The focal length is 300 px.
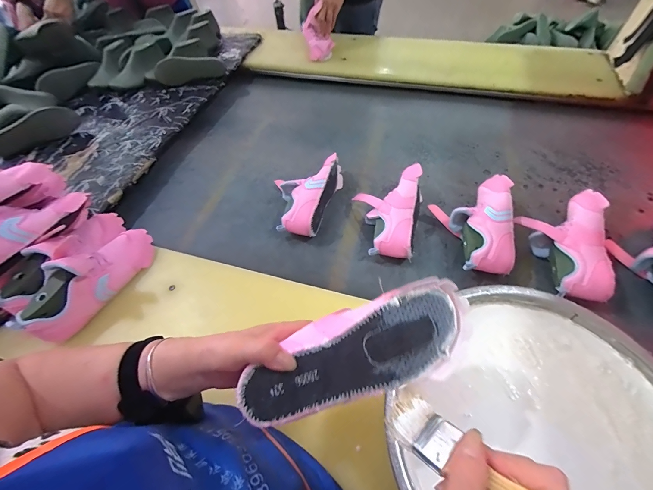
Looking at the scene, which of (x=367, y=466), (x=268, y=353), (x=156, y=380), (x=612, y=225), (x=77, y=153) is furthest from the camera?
(x=77, y=153)

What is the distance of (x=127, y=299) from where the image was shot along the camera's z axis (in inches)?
21.61

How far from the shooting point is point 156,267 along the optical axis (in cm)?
59.0

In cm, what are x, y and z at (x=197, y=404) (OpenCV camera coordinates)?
(-15.9, 19.6, 36.5)

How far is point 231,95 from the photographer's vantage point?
1.00 m

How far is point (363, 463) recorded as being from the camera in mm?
399

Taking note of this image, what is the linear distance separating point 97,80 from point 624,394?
1.43 m

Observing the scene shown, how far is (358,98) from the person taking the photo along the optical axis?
3.170 ft

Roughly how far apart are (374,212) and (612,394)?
1.486ft

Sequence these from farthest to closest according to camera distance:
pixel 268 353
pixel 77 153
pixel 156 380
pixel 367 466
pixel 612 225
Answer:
pixel 77 153
pixel 612 225
pixel 367 466
pixel 156 380
pixel 268 353

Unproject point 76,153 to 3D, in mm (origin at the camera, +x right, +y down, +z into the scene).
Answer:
(-676, -248, 803)

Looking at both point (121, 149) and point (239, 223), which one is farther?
point (121, 149)

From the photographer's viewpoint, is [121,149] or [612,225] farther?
[121,149]

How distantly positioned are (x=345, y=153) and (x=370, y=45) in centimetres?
51.3

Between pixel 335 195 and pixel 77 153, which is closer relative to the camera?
pixel 335 195

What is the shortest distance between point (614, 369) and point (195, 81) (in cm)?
121.1

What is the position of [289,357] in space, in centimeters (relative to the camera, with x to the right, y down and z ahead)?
(-3.4, 10.4, 27.3)

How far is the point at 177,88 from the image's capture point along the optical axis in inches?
38.51

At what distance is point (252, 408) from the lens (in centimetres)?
26.9

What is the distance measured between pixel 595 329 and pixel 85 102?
55.31 inches

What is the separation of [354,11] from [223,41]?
1.591ft

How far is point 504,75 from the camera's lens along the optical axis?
915mm

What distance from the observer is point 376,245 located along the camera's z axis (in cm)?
60.0
